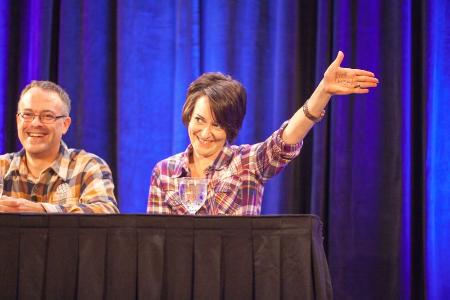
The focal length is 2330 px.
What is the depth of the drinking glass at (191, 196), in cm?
567.5
